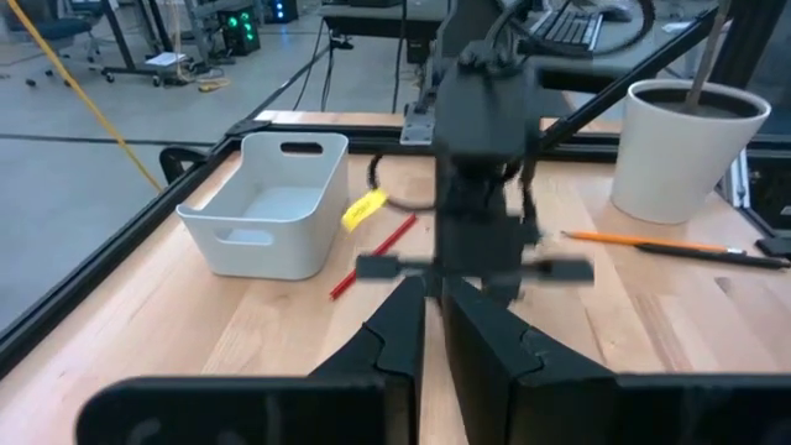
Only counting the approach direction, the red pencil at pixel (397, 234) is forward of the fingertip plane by thirty-five centimetres.
